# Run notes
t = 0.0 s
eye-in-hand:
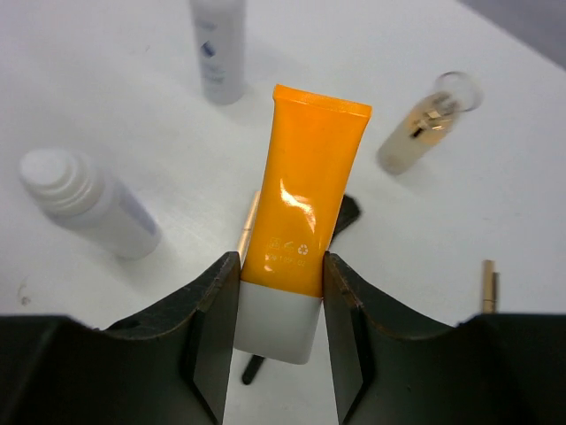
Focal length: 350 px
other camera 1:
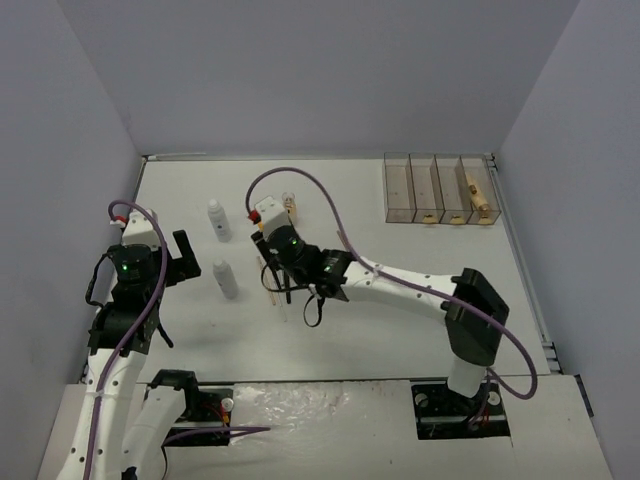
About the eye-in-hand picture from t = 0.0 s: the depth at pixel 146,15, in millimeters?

386 millimetres.

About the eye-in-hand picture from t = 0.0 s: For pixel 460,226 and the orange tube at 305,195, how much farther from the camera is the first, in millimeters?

221 millimetres.

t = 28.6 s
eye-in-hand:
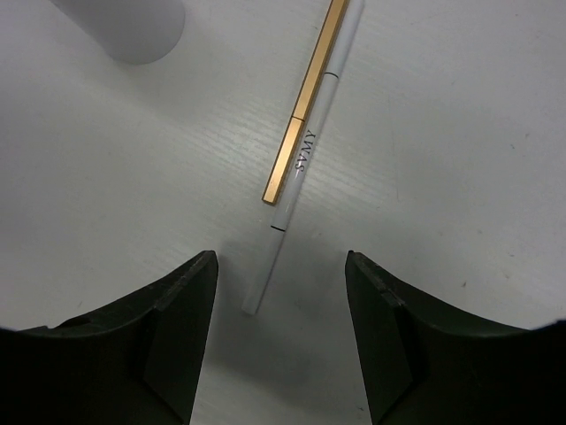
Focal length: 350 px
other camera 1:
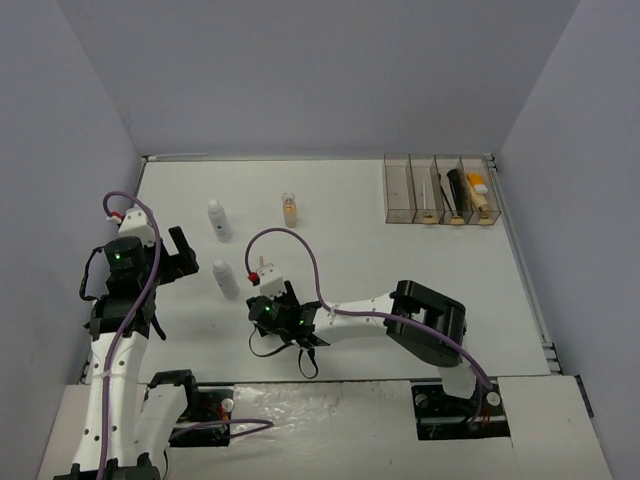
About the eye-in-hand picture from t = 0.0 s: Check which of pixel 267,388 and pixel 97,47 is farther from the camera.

Pixel 97,47.

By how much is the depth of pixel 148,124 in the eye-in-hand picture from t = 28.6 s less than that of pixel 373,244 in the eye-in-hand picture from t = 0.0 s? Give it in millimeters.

180 millimetres.

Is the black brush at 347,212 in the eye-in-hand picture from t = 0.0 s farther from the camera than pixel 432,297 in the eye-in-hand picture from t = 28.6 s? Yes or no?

Yes.

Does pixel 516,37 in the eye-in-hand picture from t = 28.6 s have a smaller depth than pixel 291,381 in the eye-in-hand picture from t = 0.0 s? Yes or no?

Yes.

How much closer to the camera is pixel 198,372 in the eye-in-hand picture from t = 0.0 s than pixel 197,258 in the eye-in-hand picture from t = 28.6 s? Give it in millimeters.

60 millimetres.

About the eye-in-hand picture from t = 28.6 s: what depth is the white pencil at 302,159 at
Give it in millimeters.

158 millimetres.

